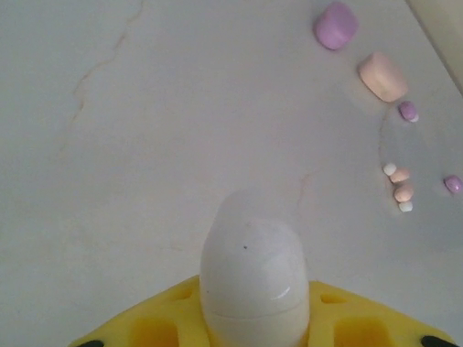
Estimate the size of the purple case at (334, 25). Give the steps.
Real size ~ 4.0 cm
Edge pixels: (322, 13), (349, 41)
Size in the image = sqrt((349 - 322)**2 + (41 - 13)**2) = 39 px
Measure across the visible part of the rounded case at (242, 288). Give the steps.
Real size ~ 2.1 cm
Edge pixels: (200, 288), (308, 288)
Size in the image = 308 - 200 = 108 px
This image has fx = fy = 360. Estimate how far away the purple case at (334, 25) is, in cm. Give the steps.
Distance from the camera = focal length * real size / size in the image = 360 * 4.0 / 39 = 36.9 cm
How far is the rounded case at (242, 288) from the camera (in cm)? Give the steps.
Distance from the camera = focal length * real size / size in the image = 360 * 2.1 / 108 = 7.0 cm
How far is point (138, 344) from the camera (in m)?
0.07
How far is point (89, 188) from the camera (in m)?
0.19
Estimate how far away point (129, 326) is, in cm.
6.8
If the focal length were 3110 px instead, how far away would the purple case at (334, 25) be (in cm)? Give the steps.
Distance from the camera = focal length * real size / size in the image = 3110 * 4.0 / 39 = 319.0 cm
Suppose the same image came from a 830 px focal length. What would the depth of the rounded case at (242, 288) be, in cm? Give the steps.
Distance from the camera = focal length * real size / size in the image = 830 * 2.1 / 108 = 16.1 cm
